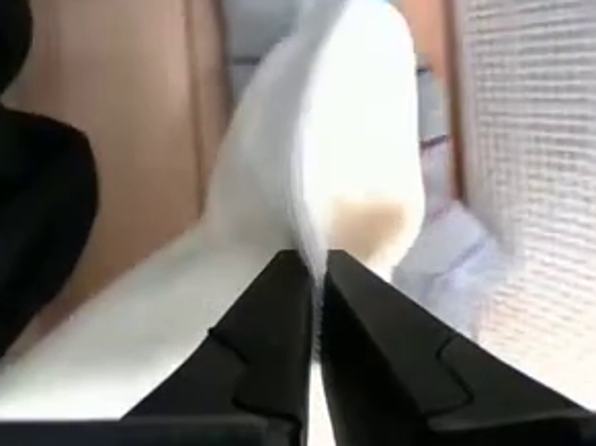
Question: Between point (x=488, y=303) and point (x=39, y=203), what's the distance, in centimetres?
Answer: 15.1 centimetres

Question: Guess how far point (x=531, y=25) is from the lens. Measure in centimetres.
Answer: 19.4 centimetres

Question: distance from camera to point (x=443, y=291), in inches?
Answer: 8.4 inches

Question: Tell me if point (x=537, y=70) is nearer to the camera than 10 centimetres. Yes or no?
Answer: no

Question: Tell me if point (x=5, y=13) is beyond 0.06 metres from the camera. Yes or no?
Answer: yes

